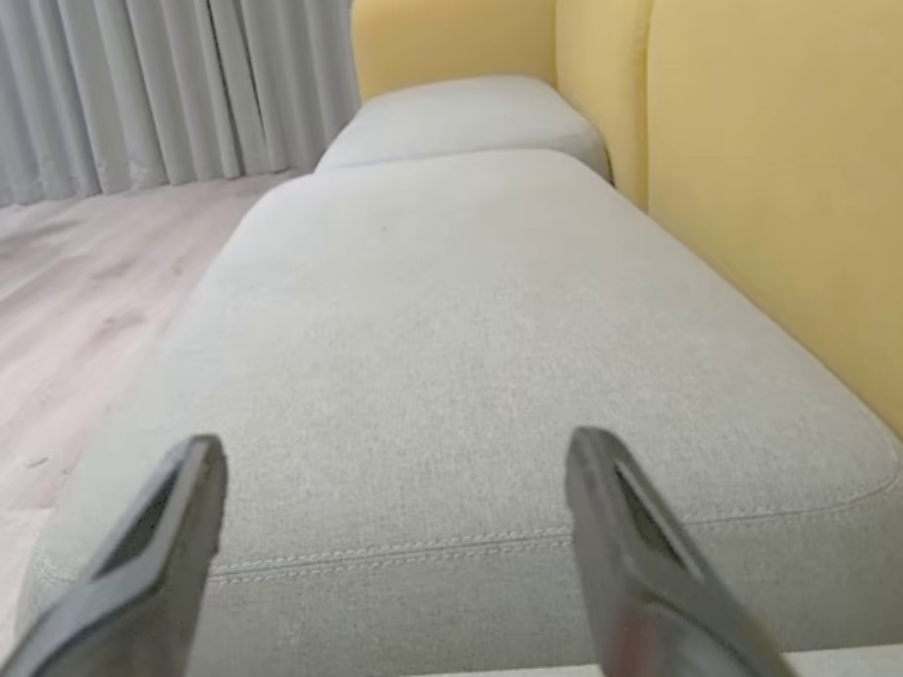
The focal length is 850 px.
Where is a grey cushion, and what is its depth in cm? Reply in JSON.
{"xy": [448, 309], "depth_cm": 69.2}
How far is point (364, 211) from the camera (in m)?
1.031
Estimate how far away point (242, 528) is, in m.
0.487
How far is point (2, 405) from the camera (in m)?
1.597
